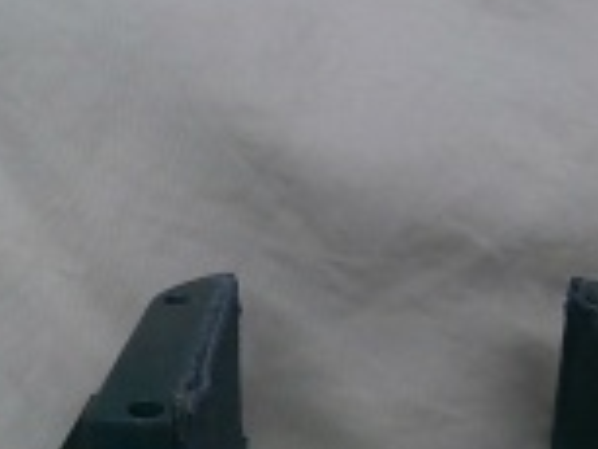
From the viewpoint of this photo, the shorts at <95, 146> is 12.2 cm away.
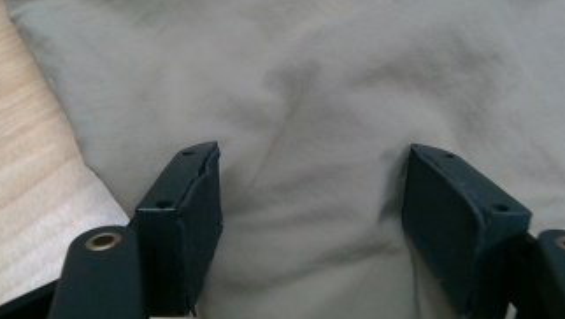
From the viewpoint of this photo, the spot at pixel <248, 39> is 12.1 cm away.
